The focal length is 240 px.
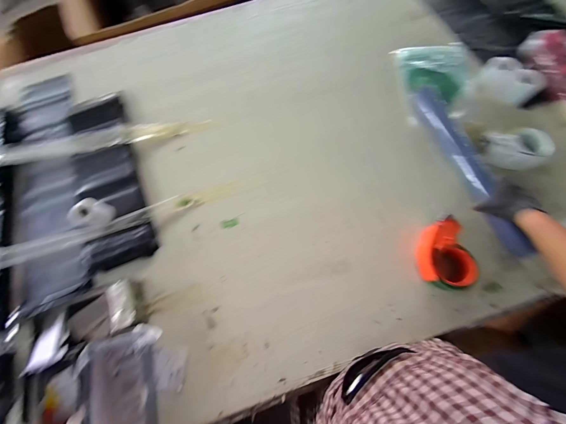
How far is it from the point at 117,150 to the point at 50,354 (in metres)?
0.481

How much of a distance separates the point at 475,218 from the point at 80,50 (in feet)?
4.088

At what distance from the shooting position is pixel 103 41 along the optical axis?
83.4cm

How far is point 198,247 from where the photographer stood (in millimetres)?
583

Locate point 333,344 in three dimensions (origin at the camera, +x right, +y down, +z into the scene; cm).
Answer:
(10.5, 27.5, 50.2)

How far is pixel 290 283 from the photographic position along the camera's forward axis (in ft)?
1.810

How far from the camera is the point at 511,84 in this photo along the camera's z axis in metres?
0.643

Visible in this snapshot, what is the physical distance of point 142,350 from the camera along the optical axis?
18.72 inches

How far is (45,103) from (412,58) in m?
1.109

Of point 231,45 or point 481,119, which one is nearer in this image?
point 481,119

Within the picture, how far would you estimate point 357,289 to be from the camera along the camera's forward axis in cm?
54.8

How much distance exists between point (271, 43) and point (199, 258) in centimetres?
75.9

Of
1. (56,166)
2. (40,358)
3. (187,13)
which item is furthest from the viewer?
(187,13)

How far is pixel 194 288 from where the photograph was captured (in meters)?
0.560

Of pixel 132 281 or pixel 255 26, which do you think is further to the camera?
pixel 255 26

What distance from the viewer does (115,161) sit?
2.127ft

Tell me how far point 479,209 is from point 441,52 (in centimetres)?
45.2

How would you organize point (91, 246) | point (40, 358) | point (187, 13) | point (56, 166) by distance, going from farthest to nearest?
point (187, 13) → point (56, 166) → point (91, 246) → point (40, 358)

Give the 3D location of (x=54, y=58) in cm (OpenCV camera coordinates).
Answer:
(-71.5, -48.2, 75.9)

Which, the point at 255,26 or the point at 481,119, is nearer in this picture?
the point at 481,119

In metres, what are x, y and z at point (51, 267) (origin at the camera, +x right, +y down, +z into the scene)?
(-0.570, 0.137, 0.596)

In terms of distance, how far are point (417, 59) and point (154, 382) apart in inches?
40.81

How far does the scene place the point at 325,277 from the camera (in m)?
0.558
